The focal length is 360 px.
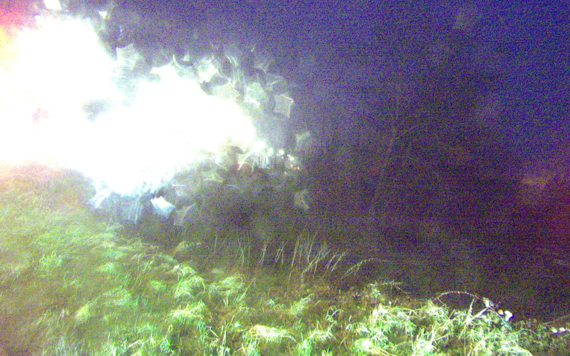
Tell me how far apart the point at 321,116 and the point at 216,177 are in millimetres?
48469

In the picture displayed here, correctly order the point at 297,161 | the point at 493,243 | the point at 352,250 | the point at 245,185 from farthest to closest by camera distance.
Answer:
the point at 297,161 → the point at 493,243 → the point at 245,185 → the point at 352,250

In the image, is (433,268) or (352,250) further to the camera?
(352,250)

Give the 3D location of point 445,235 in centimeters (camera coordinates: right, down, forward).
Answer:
(1303, 449, 2914)

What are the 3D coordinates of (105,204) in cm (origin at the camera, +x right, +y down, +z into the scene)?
(-774, 110, 1561)

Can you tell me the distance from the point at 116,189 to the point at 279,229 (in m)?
14.2

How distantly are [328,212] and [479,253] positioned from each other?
47.0ft

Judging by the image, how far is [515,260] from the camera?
90.5 feet

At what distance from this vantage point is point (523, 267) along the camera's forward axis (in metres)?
23.9

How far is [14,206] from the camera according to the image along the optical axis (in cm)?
699

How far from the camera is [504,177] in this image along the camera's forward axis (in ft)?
100

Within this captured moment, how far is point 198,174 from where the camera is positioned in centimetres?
3044

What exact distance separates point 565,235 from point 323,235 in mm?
60469

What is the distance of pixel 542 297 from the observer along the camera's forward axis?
2118cm

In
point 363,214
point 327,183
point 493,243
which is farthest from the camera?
point 493,243

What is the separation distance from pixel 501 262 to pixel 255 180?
21090 millimetres

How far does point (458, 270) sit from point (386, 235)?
17.9ft

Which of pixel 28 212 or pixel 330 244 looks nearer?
pixel 28 212

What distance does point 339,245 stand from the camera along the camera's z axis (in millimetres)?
24309

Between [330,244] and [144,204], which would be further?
[330,244]

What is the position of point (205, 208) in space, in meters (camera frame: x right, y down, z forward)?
(-6.77, 2.49, 30.94)

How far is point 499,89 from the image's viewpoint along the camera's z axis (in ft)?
4.62

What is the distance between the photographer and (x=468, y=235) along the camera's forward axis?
4705 centimetres
